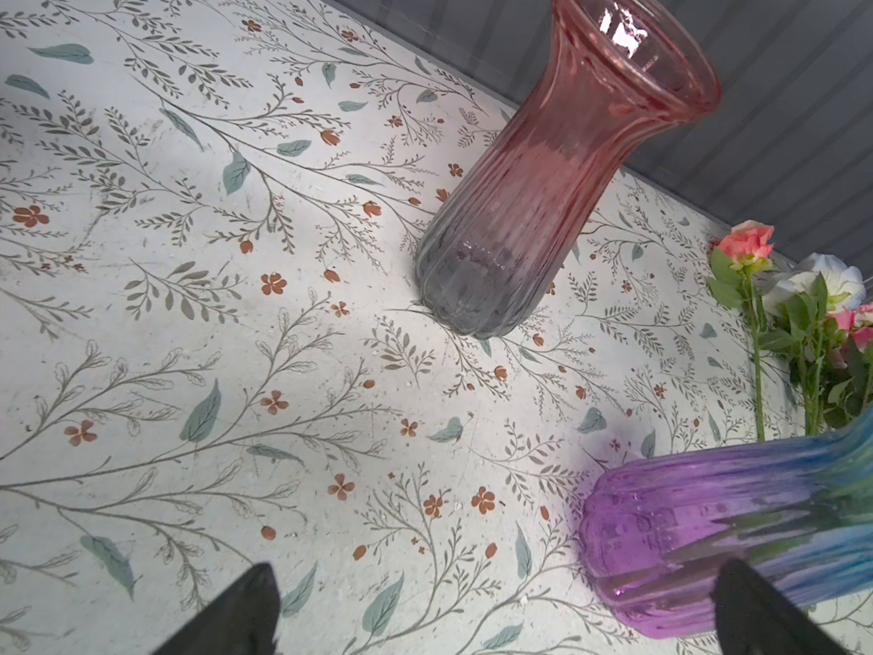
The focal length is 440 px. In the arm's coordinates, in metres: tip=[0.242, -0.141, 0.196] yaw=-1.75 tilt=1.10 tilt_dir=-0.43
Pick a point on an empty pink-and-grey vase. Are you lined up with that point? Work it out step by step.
Empty pink-and-grey vase: pixel (554, 164)
Going straight down, the gripper lands at: (334, 622)
Gap right in the picture: about 0.052 m
Gap up in the picture: about 0.196 m
Picture right, in the arm's axes = (cos(yaw), sin(yaw)) = (cos(-1.75), sin(-1.75)) = (-0.178, -0.984)
Picture up, in the arm's axes = (-sin(yaw), cos(yaw)) = (0.984, -0.178)
Move = gap right * picture right + gap up * picture up = 0.052 * (-0.178, -0.984) + 0.196 * (0.984, -0.178) = (0.184, -0.086) m
New position = tip + move = (0.242, -0.141) + (0.184, -0.086) = (0.426, -0.227) m
Distance to move = sqrt(0.184^2 + (-0.086)^2) = 0.203 m
Lined up (within 0.02 m)? 0.203 >= 0.02, so no
